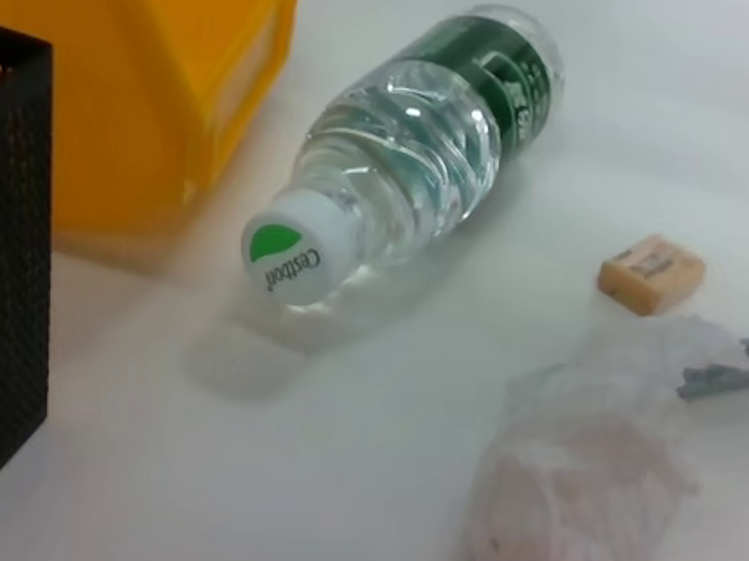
<question>If you wanted to hide one of these under the other, which would go underneath, the eraser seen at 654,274 or the bottle seen at 407,150?</question>
<answer>the eraser</answer>
<question>Which way would a fan aimed from the bottle seen at 407,150 at the eraser push the air, left or right as seen by the camera?</question>
<answer>right</answer>
<question>If a vertical line swept across the image from left to right, which would it hit last: the eraser or the bottle seen at 407,150?</question>
<answer>the eraser</answer>
<question>For the sentence 'the eraser is ___ than the bottle seen at 407,150', which word would give a wrong statement, bigger or smaller?</question>
<answer>bigger</answer>
